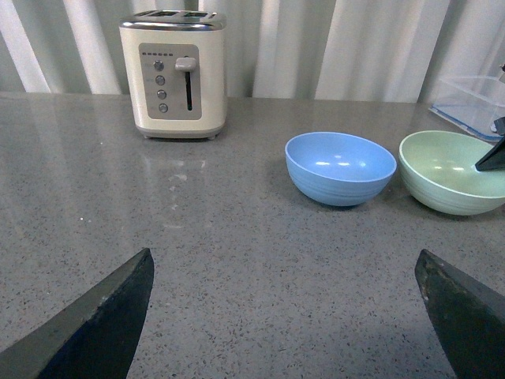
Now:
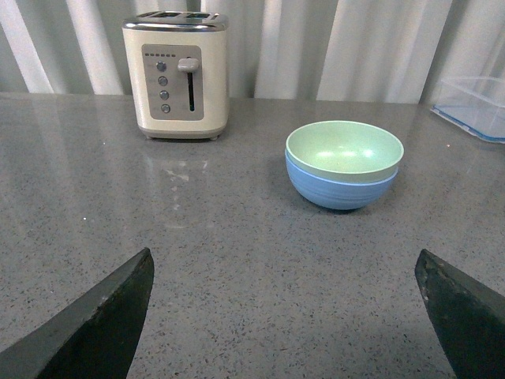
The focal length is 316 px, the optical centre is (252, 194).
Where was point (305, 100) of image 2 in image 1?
[304, 99]
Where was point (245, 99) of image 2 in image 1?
[242, 99]
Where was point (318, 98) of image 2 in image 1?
[316, 97]
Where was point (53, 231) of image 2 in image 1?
[49, 232]
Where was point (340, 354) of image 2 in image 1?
[338, 354]
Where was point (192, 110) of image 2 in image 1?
[189, 109]
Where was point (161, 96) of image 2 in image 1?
[158, 96]
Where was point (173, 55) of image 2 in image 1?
[171, 54]
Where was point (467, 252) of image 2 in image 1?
[465, 251]
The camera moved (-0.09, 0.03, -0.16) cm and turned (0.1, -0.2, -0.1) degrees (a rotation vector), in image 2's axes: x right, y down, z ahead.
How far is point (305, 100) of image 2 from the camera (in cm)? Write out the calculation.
Match in image 1: (304, 99)
Lens distortion: small
With the camera's turn undone = (304, 99) rotated by (-0.1, 0.2, 0.1) degrees = (305, 100)
Shift in x = 305 - 305 = 0 px, too small to triangulate
Depth by eye ~ 76.7 cm
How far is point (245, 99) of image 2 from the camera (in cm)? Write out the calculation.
Match in image 1: (242, 99)
Lens distortion: small
With the camera's turn undone = (242, 99) rotated by (-0.1, 0.2, 0.1) degrees = (243, 100)
Shift in x = 243 - 245 = -2 px, too small to triangulate
Depth by eye ~ 75.6 cm
